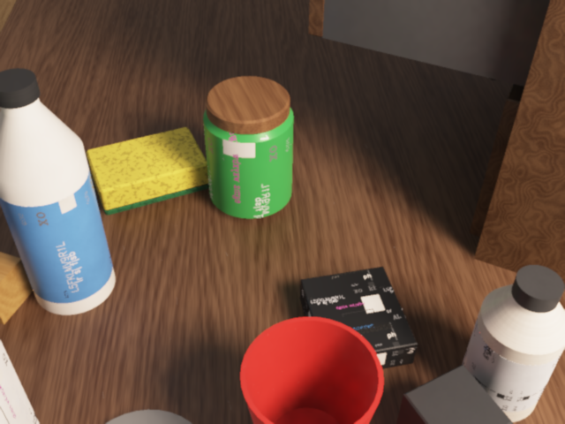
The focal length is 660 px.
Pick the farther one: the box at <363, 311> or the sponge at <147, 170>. the sponge
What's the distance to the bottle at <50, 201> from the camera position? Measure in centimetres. 47.6 cm
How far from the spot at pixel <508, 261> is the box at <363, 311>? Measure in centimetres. 15.6 cm
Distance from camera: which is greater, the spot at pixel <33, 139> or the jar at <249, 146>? the jar at <249, 146>
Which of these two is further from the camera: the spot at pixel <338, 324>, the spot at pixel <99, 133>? the spot at pixel <99, 133>
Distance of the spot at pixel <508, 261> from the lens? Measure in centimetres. 59.2 cm
